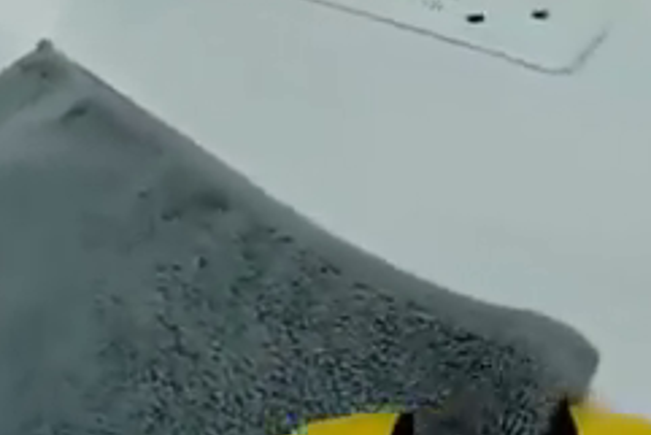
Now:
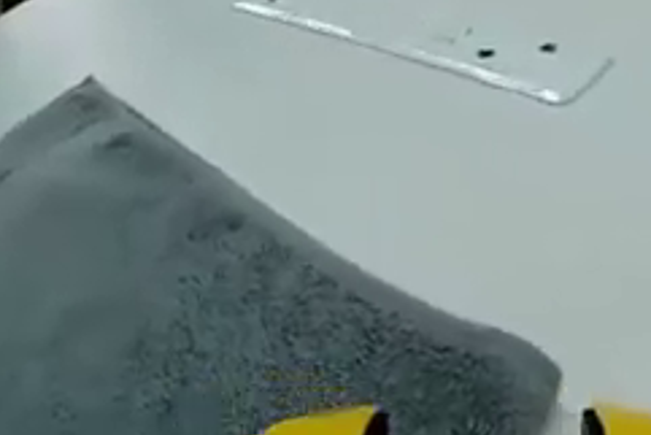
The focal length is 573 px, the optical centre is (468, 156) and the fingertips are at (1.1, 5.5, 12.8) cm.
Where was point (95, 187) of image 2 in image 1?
[55, 162]
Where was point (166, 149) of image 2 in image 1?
[130, 118]
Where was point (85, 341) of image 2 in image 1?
[57, 337]
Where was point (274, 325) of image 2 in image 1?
[273, 317]
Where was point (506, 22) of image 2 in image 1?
out of view
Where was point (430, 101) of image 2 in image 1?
[414, 67]
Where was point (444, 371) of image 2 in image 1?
[470, 362]
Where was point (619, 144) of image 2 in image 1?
[620, 115]
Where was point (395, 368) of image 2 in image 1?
[417, 363]
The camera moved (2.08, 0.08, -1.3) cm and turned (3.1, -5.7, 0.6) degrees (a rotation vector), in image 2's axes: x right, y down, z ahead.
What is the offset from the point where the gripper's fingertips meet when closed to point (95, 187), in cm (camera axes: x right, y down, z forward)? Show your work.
Same point in image 1: (55, 162)
Lens distortion: too large to triangulate
Estimated depth: about 24.6 cm
Right of the camera: about -19.0 cm
Down from the camera: about 1.6 cm
From the fingertips = (right, down, depth) - fingertips = (-19.0, 1.6, 24.6) - (1.1, 5.5, 12.8) = (-20.1, -3.9, 11.8) cm
Would closing now pinch that exact spot? no
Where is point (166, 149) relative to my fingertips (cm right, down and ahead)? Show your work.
Same point in image 1: (130, 118)
Lens distortion: too large to triangulate
Estimated depth: about 26.5 cm
Right of the camera: about -15.5 cm
Down from the camera: about -0.3 cm
From the fingertips = (right, down, depth) - fingertips = (-15.5, -0.3, 26.5) - (1.1, 5.5, 12.8) = (-16.6, -5.8, 13.7) cm
Would closing now pinch that exact spot? no
